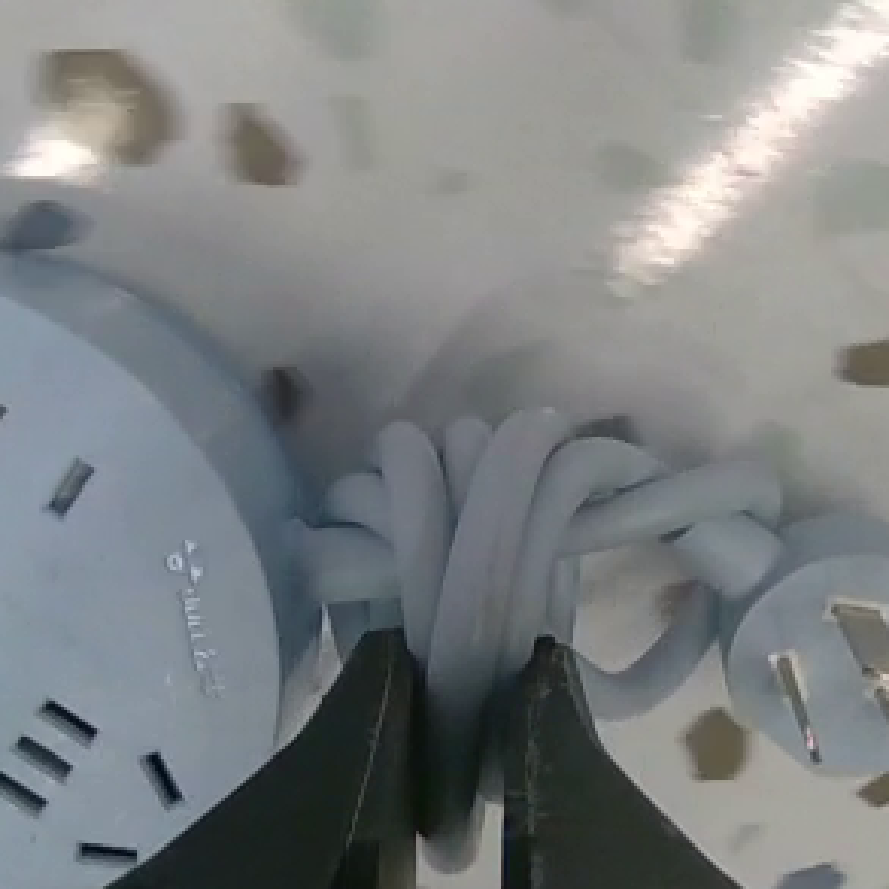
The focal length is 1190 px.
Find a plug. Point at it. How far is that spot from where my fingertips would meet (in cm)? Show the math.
Where the fingertips would meet: at (469, 660), depth ≈ 14.8 cm
Plug: at (851, 650), depth ≈ 16.9 cm
Forward = object depth − fingertip depth = 16.9 − 14.8 = 2.1 cm
Right of the fingertips ≈ 5.3 cm
Down from the fingertips ≈ 0.2 cm
Total distance = √(forward² + right² + down²) = √(2.1² + 5.3² + 0.2²) = 5.7 cm
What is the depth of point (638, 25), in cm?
16.4
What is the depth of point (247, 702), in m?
0.15
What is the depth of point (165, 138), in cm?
16.5
